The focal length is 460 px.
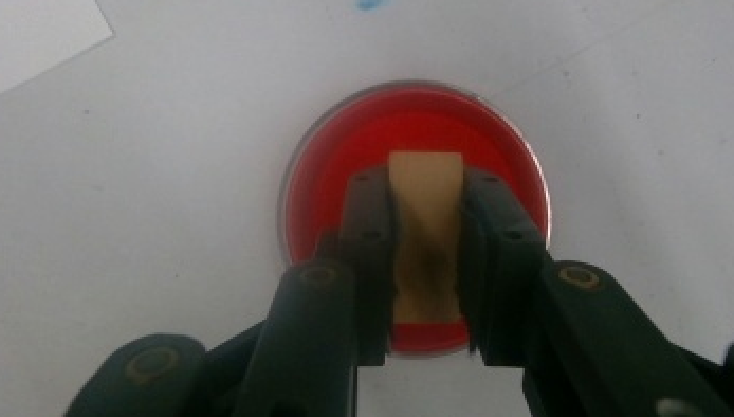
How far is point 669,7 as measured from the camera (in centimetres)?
15.1

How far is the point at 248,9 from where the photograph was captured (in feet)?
0.468

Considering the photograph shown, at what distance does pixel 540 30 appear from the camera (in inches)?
5.85

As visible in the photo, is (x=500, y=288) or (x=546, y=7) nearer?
(x=500, y=288)

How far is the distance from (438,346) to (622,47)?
0.117 metres

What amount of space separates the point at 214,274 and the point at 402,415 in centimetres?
7.4

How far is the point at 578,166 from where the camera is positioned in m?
0.150

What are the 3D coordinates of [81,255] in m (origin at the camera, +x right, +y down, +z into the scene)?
(-0.086, 0.014, 0.141)

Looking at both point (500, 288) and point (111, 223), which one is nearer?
point (500, 288)

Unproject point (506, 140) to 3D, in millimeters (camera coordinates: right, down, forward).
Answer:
(42, -20, 135)

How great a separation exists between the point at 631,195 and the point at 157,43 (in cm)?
16.1

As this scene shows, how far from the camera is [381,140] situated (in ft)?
0.445

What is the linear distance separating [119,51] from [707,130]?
19.5 cm

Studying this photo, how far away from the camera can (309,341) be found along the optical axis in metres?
0.060

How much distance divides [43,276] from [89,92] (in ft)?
0.187

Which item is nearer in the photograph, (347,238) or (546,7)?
(347,238)

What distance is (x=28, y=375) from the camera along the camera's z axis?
0.141m

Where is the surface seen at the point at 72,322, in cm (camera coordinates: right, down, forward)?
(-8.8, 3.4, 14.2)

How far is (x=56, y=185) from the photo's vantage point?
5.53 inches

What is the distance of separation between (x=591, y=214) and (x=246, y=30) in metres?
0.127

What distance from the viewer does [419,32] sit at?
5.75 inches
